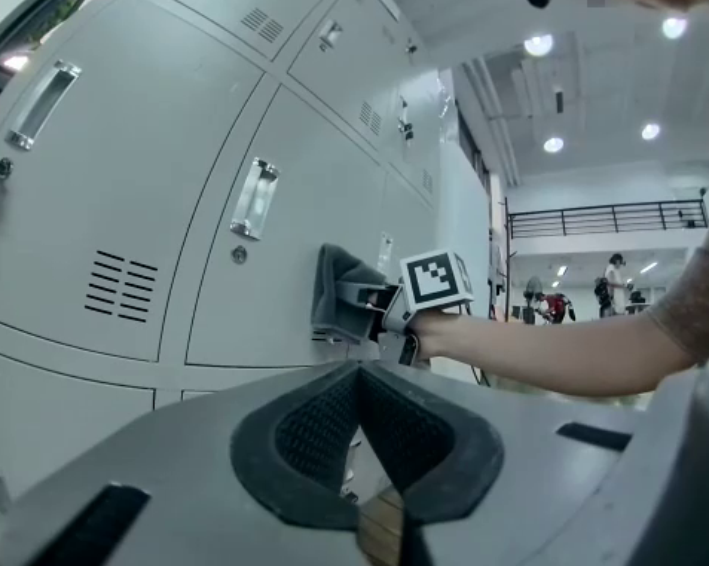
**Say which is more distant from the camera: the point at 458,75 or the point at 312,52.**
point at 458,75

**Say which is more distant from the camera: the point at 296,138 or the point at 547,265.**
point at 547,265

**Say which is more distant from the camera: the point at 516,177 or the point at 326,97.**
point at 516,177

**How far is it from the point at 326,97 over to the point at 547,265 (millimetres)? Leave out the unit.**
7262

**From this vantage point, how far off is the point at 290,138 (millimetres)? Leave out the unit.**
291

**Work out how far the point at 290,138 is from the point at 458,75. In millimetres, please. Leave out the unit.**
5010

